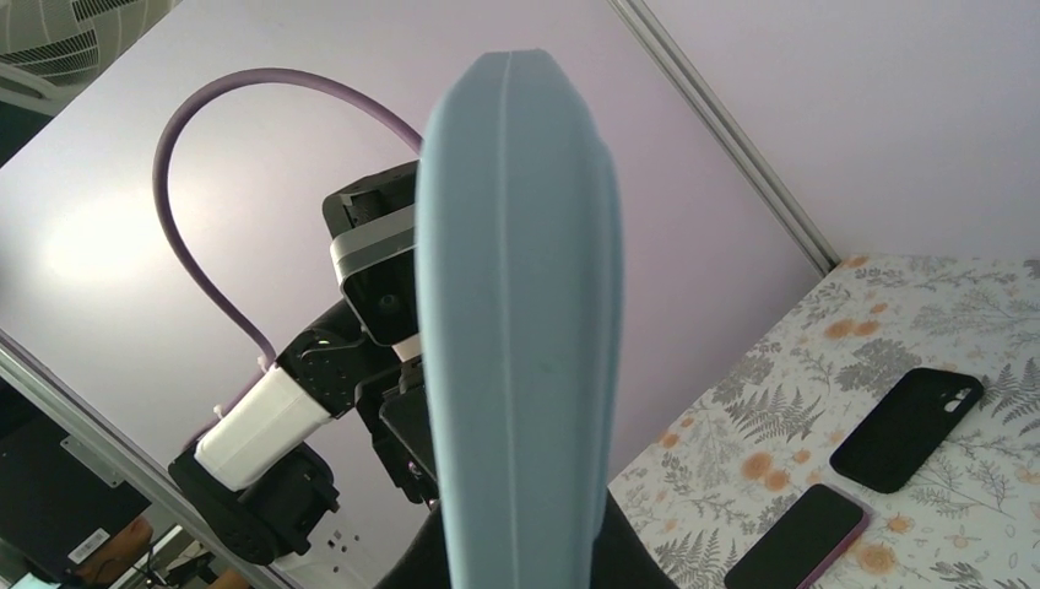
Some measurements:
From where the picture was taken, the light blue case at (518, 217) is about 5cm away.
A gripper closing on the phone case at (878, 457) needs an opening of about 7cm.
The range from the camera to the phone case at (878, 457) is 52cm.
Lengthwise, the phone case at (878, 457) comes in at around 15cm.
